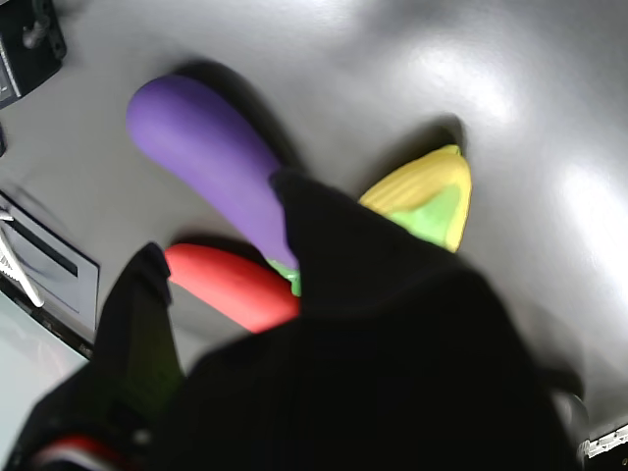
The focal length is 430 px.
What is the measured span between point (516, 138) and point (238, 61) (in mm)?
124

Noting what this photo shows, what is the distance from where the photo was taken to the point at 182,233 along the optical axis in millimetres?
262

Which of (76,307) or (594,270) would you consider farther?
(76,307)

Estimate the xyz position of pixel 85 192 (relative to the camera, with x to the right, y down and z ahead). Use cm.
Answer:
(-15.5, -3.2, 26.7)

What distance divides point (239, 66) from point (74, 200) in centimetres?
18.4

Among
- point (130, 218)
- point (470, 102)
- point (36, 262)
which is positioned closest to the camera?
point (470, 102)

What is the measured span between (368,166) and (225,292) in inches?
4.43

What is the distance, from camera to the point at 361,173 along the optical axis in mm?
193

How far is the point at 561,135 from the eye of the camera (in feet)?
0.482

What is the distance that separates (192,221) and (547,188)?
0.651 ft

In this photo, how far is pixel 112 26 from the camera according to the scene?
17.2cm

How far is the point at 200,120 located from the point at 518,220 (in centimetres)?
15.3

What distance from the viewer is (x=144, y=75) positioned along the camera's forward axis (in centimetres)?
18.8

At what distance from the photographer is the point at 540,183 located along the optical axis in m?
0.166

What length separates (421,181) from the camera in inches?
6.07

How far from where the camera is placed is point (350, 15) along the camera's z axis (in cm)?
14.3

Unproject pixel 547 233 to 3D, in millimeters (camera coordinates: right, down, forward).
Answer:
(121, -3, 183)

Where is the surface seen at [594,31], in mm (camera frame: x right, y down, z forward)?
(112, -80, 110)

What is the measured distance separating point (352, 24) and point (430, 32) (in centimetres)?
3.0

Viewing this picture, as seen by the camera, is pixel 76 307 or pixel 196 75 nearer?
pixel 196 75

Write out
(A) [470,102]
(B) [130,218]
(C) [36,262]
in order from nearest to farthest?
(A) [470,102]
(B) [130,218]
(C) [36,262]

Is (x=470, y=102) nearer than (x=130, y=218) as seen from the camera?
Yes

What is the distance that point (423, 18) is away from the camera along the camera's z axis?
5.33 inches
